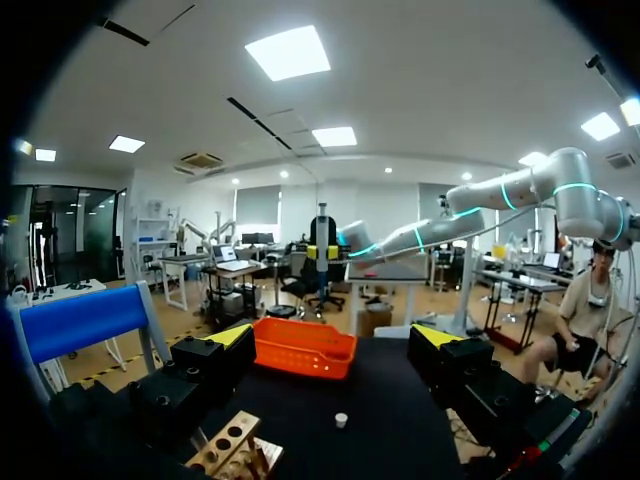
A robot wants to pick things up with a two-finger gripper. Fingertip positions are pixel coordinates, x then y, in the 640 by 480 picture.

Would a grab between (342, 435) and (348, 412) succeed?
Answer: Yes

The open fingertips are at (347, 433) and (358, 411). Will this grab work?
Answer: No

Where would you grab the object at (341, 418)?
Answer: [[329, 422], [352, 423]]

